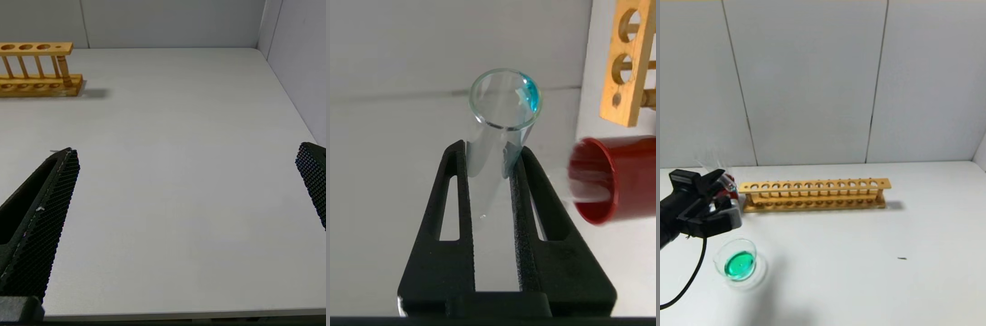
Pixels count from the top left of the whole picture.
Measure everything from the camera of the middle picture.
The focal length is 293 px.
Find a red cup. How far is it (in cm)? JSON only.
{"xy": [645, 176], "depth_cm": 24.2}
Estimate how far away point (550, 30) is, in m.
0.401
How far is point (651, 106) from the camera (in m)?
0.232
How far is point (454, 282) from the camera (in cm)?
7.2
